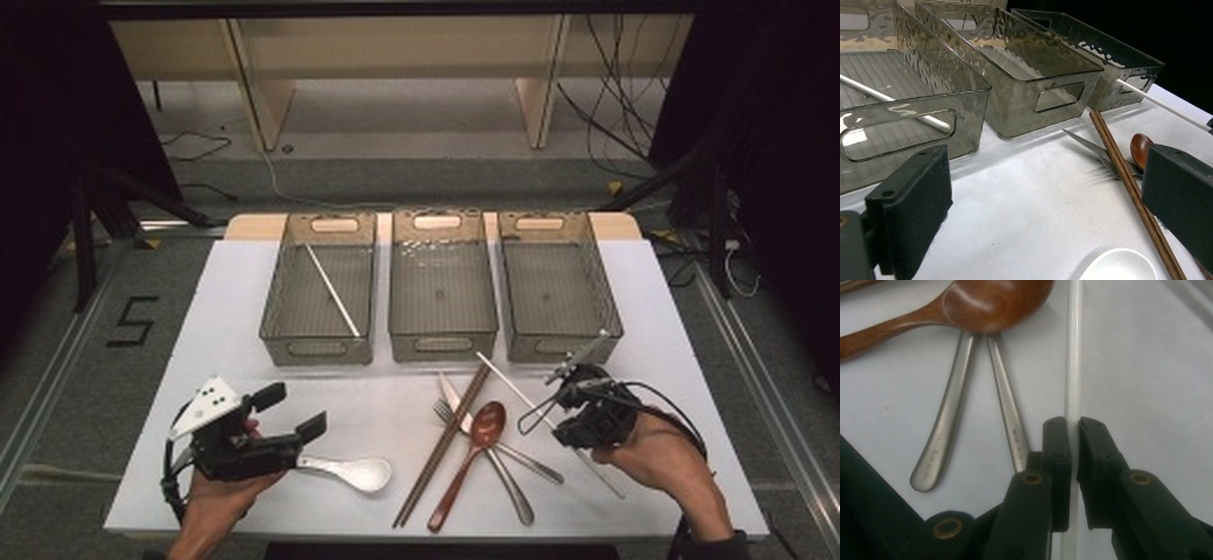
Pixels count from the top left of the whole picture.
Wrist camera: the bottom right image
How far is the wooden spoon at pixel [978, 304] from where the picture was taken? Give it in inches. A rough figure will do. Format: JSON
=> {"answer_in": 5}
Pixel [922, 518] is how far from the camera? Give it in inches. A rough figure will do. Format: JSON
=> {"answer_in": 7}
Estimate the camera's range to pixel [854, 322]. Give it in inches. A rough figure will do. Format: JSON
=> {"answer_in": 7}
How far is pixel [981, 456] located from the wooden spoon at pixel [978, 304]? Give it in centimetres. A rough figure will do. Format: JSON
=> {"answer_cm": 9}
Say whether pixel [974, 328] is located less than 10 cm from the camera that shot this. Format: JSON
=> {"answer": false}
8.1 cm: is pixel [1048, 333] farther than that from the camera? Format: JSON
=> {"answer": true}
